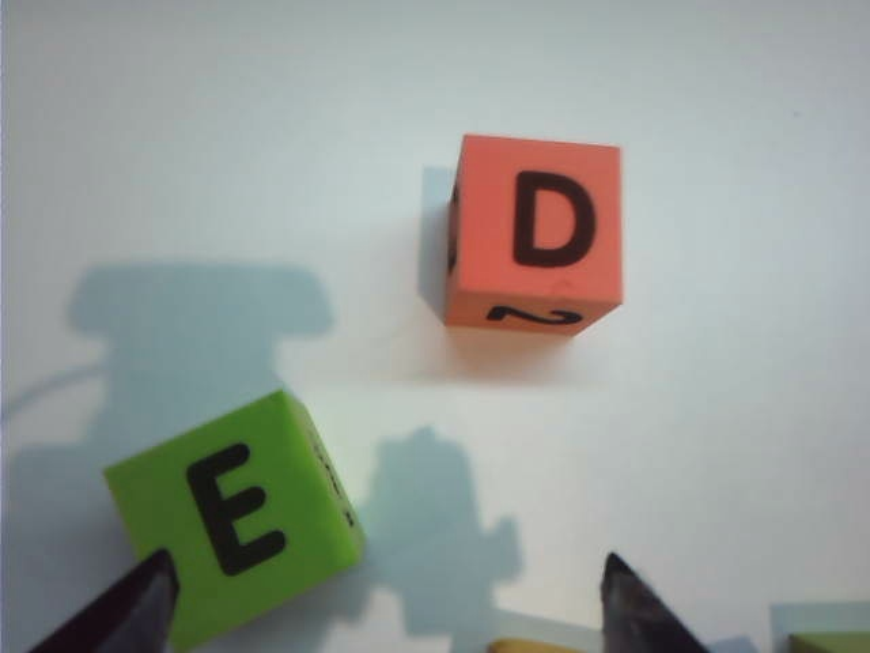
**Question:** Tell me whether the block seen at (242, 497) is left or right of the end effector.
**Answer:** Left.

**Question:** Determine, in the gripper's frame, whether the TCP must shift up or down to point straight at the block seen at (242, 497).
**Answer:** Down.

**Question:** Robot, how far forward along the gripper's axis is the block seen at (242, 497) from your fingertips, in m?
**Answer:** About 0.055 m.

